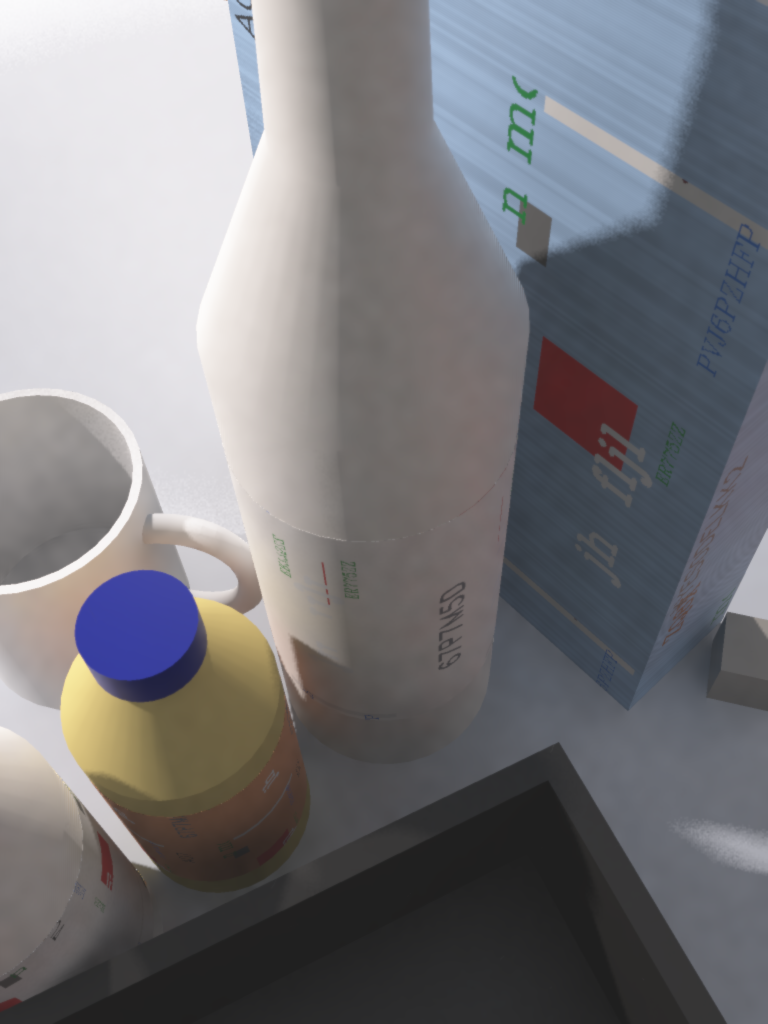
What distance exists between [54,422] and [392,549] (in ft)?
0.561

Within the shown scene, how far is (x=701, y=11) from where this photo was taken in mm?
191

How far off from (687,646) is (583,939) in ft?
0.365

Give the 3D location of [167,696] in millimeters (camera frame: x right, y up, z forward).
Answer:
(-53, -45, 266)

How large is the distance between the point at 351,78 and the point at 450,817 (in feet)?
0.642

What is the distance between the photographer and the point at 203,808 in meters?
0.291

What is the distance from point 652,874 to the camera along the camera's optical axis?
0.359 metres

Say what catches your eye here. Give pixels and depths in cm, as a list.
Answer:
- mug [68,516]: 42.7 cm

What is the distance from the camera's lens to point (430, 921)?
1.148ft

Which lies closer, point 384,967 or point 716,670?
point 384,967

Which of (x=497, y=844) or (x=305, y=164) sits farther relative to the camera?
(x=497, y=844)

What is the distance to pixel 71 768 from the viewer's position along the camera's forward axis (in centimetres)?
38.5

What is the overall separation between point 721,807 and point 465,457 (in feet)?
0.646

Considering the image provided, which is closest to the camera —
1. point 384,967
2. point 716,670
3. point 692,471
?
point 692,471

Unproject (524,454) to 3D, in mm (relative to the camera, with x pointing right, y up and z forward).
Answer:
(44, 18, 336)

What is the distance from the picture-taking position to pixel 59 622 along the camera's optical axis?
0.344 meters

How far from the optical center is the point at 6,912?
0.790 ft

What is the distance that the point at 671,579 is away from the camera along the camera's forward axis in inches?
12.32
